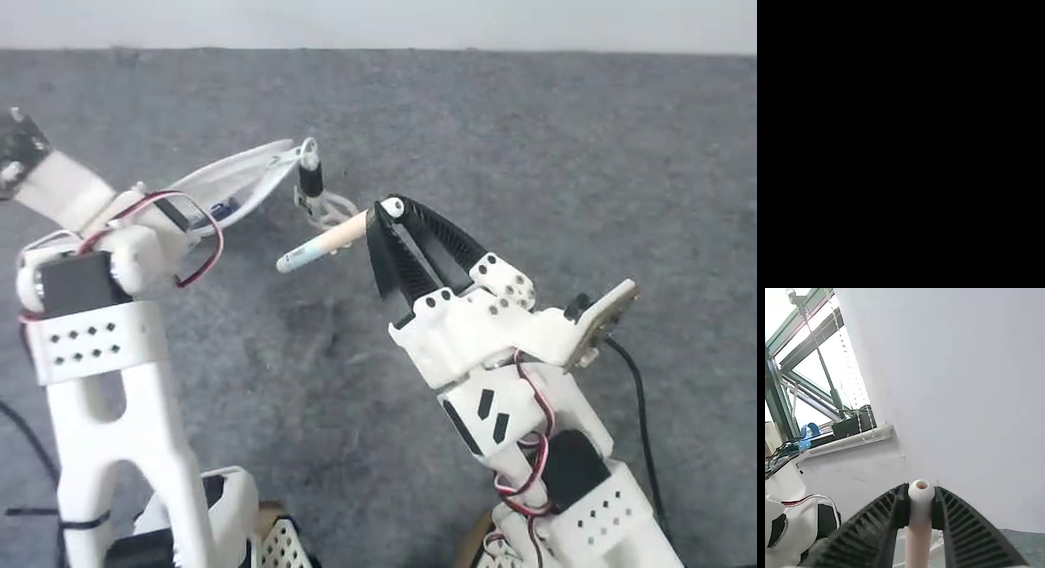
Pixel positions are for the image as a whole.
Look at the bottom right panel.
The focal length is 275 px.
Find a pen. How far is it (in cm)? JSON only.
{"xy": [919, 533], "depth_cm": 12.8}
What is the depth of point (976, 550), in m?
0.088
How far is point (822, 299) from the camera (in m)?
1.188
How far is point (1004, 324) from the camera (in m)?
0.495
